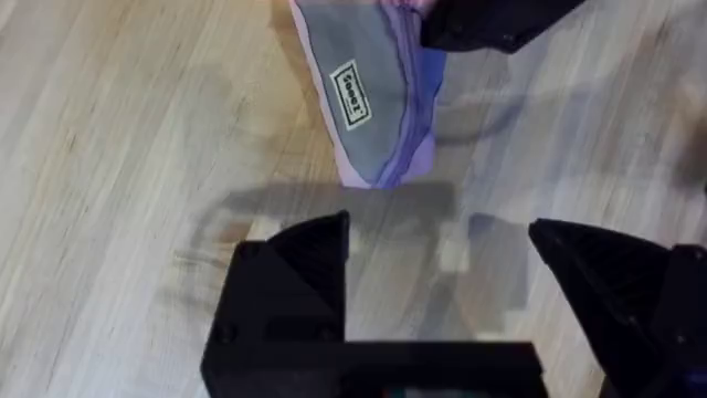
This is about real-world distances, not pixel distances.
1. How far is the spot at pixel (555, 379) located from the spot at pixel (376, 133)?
Around 226 mm.
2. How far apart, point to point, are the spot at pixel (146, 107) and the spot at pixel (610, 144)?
They're about 358 mm apart.
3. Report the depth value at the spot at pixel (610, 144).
Approximately 315 mm.
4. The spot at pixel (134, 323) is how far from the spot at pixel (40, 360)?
Estimated: 69 mm.
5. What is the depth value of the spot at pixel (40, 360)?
It's roughly 285 mm from the lens.
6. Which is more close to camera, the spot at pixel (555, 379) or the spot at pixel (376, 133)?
That would be the spot at pixel (376, 133).
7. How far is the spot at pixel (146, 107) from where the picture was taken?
Roughly 304 mm.
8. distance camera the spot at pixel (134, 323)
Somewhere near 290 mm.
